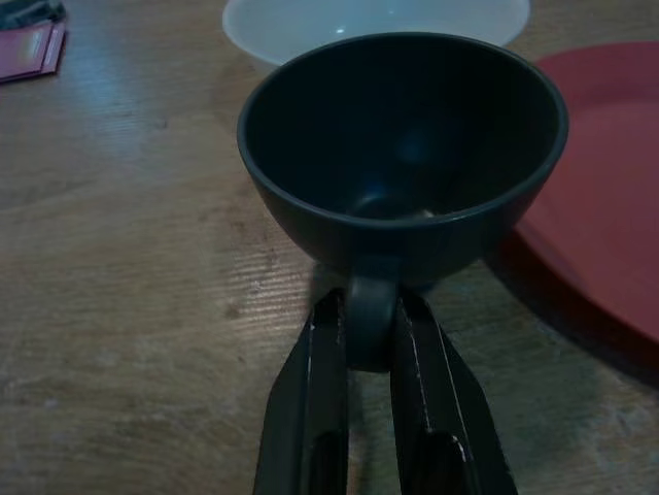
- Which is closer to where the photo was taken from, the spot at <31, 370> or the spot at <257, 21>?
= spot at <31, 370>
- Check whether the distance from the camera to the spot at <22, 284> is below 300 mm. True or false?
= True
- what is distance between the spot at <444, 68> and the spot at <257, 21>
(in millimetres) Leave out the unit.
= 129
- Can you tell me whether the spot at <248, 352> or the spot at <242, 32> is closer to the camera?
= spot at <248, 352>
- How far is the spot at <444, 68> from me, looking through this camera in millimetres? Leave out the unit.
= 148
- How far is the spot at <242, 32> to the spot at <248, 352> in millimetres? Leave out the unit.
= 162
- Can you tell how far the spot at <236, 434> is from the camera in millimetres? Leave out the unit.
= 134
